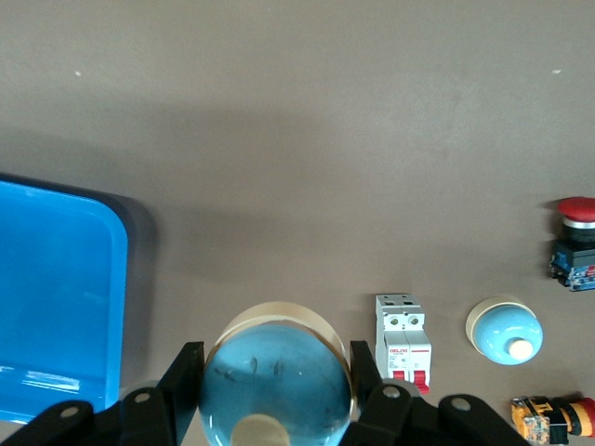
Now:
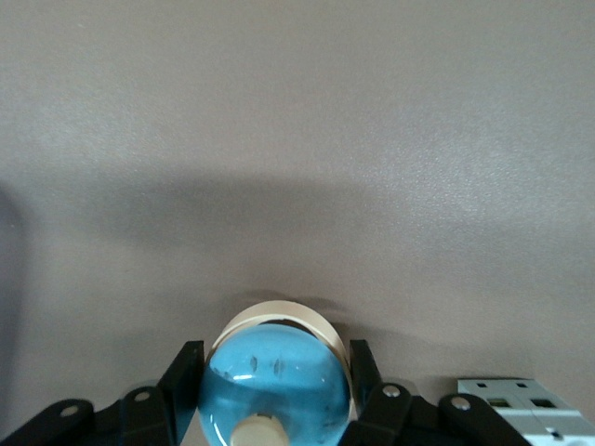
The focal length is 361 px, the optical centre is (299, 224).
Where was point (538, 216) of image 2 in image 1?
[416, 218]
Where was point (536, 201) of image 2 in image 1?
[415, 211]
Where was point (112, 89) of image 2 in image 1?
[201, 154]
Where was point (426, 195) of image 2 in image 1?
[362, 208]
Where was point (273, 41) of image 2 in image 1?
[285, 131]
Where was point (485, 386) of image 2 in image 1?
[388, 298]
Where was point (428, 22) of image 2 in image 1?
[364, 123]
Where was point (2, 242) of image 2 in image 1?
[144, 232]
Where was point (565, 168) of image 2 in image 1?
[429, 195]
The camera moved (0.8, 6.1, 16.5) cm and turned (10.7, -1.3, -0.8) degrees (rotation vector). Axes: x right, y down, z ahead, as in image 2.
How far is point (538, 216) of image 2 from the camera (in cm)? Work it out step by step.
Match in image 1: (416, 218)
Lens distortion: small
Without the rotation = (416, 218) rotated by (-10.7, 1.3, 0.8) degrees = (427, 288)
Shift in x = 427 - 538 = -111 px
Pixels from centre = 427 - 299 = 128 px
Depth = (focal length * move right - pixels from centre * move ahead) / shift = (361 * 0.8 - 128 * 16.5) / (-111) = (288.8 - 2112) / (-111) = -1823.2 / (-111) = 16.4 cm
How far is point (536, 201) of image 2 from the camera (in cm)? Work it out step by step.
Match in image 1: (415, 211)
Lens distortion: small
Without the rotation = (415, 211) rotated by (-10.7, 1.3, 0.8) degrees = (425, 281)
Shift in x = 425 - 536 = -111 px
Pixels from centre = 425 - 299 = 126 px
Depth = (focal length * move right - pixels from centre * move ahead) / shift = (361 * 0.8 - 126 * 16.5) / (-111) = (288.8 - 2079) / (-111) = -1790.2 / (-111) = 16.1 cm
